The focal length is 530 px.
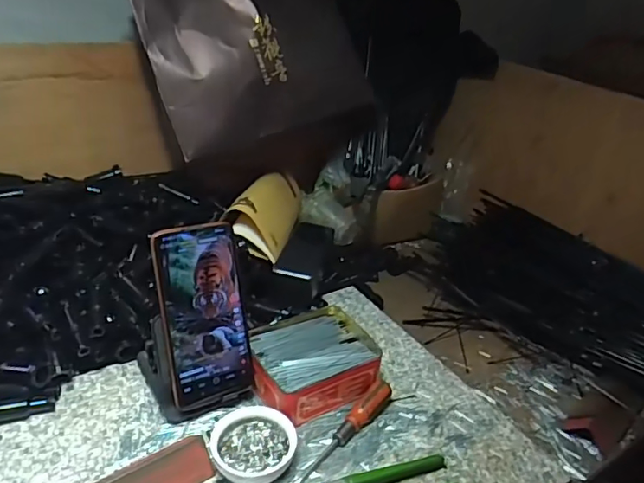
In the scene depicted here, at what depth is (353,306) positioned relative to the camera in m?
0.708

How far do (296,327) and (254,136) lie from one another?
0.264 metres

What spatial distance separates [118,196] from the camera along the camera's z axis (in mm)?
687

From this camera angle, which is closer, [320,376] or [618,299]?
[320,376]

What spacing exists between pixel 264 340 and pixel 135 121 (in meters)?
0.375

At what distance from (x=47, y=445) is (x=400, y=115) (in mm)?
694

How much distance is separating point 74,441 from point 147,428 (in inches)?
2.47

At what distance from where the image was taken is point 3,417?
0.503m

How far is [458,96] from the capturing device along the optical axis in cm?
93.1

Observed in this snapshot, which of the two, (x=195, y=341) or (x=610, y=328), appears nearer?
(x=195, y=341)

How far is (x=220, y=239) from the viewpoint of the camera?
1.694 ft

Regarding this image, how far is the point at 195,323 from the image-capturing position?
50.8cm

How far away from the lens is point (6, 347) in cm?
55.3

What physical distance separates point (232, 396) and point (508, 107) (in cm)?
63.7

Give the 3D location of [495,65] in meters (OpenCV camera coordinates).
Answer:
(0.287, -0.291, 0.869)

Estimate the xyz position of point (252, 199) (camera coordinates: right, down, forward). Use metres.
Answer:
(-0.091, -0.055, 0.703)

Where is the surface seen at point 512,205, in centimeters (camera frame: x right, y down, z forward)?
(32.6, -6.1, 89.8)

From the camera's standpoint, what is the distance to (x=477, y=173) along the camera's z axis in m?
0.937

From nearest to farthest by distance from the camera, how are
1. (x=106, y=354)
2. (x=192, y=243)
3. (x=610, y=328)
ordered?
(x=192, y=243) → (x=106, y=354) → (x=610, y=328)

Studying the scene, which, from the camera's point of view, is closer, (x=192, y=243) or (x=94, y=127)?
(x=192, y=243)

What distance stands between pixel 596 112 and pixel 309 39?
41.5 cm

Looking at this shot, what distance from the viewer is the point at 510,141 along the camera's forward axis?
0.873 m

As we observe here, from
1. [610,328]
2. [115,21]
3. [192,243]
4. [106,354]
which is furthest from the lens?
[115,21]
